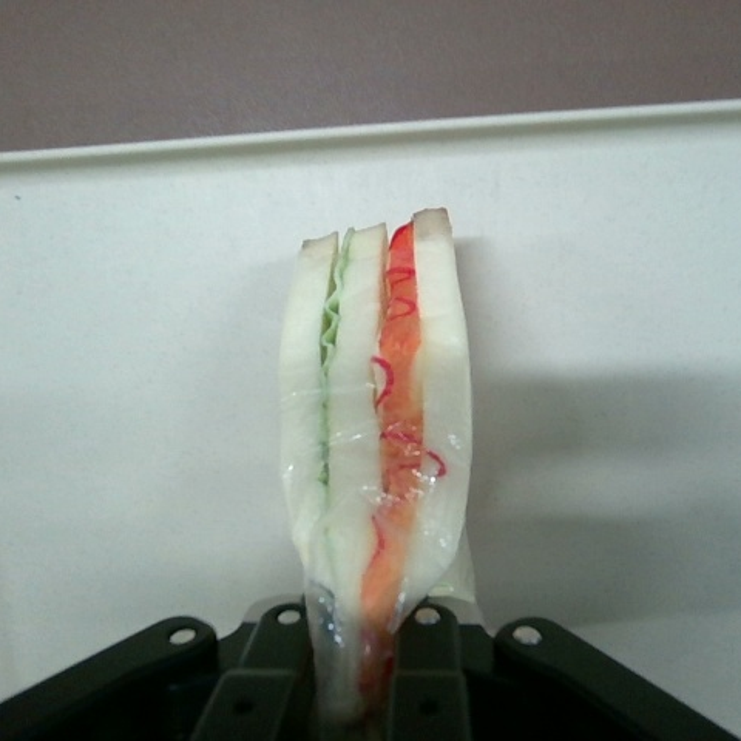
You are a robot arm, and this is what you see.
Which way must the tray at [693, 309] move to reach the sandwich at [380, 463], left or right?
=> left
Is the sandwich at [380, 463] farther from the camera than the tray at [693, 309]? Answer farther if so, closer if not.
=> closer
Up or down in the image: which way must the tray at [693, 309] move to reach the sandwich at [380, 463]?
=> down
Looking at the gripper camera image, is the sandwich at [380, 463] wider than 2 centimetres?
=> yes
